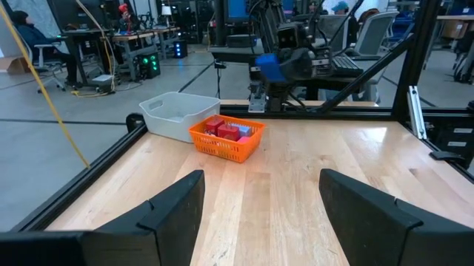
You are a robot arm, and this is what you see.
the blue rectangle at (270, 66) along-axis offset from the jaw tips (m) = 0.416
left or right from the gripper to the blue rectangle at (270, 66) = right
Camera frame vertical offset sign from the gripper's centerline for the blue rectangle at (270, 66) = up
